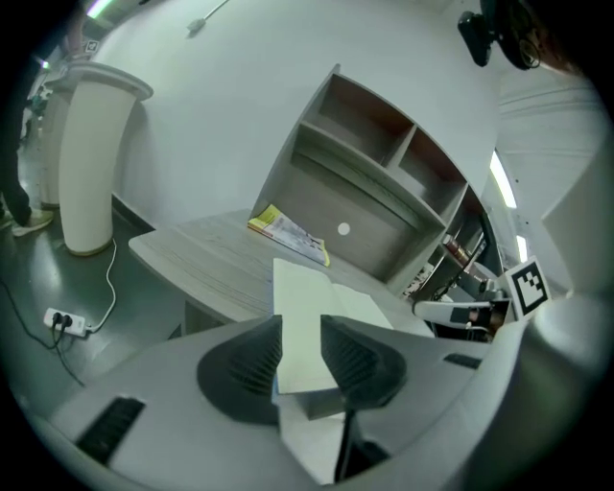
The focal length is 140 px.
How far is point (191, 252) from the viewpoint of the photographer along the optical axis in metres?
0.187

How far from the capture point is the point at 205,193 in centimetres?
52.5

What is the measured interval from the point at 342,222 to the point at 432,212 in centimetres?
33.1

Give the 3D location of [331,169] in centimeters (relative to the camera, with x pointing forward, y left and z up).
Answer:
(47.8, -9.5, 27.1)

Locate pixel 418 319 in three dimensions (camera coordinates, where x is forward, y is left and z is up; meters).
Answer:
(0.407, -0.409, -0.269)

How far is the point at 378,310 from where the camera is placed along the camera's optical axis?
0.330m

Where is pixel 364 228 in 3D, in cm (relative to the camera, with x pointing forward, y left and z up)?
(56.3, -24.1, 6.7)

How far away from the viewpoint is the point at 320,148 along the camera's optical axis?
17.45 inches

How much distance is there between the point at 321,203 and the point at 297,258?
0.265m

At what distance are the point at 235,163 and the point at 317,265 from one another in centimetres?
49.3

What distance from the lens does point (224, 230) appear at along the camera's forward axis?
0.299 m

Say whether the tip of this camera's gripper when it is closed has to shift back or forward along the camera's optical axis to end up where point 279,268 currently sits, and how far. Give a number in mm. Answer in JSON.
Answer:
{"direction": "forward", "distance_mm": 135}

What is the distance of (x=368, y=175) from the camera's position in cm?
46.6

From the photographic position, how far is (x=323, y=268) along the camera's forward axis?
1.337ft

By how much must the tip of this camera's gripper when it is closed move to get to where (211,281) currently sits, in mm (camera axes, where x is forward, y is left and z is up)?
(57, 129, 6)

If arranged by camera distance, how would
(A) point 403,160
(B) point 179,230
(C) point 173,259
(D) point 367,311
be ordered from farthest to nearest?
(A) point 403,160, (D) point 367,311, (B) point 179,230, (C) point 173,259

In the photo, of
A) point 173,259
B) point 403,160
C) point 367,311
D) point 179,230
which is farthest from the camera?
point 403,160

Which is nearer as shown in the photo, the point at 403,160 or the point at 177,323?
the point at 177,323

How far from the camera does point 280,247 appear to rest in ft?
1.238

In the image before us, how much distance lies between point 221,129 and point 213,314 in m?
0.664

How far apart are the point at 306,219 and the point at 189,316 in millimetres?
475

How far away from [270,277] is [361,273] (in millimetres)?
414

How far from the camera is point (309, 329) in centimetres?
16.1

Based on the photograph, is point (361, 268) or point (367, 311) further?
point (361, 268)

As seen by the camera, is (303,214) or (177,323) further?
(303,214)

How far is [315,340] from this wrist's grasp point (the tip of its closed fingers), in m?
0.069

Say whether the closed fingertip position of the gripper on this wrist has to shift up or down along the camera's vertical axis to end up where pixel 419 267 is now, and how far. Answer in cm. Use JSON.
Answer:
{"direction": "down", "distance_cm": 3.0}
